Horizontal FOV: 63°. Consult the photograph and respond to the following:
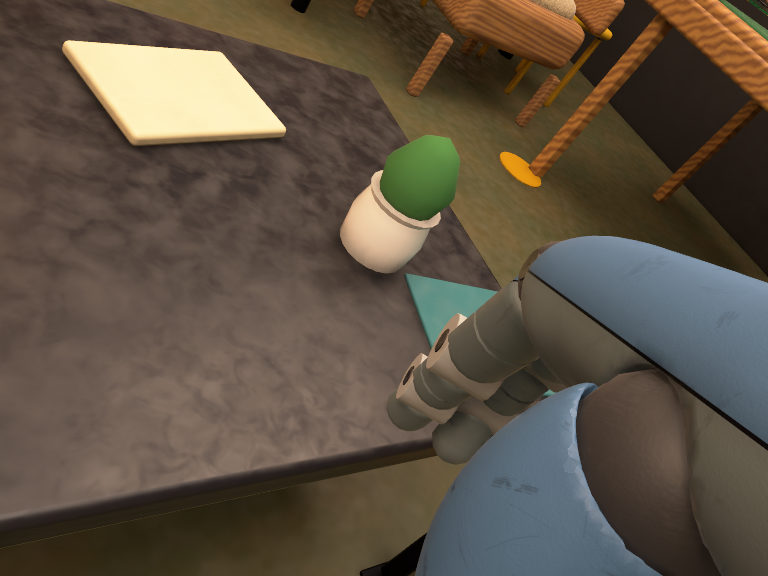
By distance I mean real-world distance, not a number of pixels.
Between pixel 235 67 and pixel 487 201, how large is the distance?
1438mm

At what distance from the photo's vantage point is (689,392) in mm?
103

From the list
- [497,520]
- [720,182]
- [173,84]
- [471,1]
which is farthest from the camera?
[720,182]

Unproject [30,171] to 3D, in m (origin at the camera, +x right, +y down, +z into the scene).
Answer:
(-0.396, -0.130, 0.707)

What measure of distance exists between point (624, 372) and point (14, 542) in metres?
0.533

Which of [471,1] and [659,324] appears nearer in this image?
[659,324]

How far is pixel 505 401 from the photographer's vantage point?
0.294 metres

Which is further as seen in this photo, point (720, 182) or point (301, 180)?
point (720, 182)

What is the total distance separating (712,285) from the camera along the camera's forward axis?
119 millimetres

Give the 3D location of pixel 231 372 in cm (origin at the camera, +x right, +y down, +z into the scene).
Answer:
(-16.1, 8.9, 66.8)

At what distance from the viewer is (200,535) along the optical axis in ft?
3.340

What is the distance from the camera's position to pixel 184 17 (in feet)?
6.917

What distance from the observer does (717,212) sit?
3.854 metres

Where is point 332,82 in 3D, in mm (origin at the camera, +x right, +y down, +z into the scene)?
(-102, -408, 1254)

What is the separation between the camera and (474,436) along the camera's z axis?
12.19 inches

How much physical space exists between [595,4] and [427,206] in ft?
8.000

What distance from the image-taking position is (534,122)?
10.794ft

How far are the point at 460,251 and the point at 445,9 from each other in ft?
5.939

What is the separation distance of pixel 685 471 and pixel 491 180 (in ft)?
8.191

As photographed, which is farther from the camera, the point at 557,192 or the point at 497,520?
the point at 557,192

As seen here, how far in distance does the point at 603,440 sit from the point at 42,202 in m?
0.718

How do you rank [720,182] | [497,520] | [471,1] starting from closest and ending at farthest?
[497,520] → [471,1] → [720,182]

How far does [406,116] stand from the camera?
2.507 meters
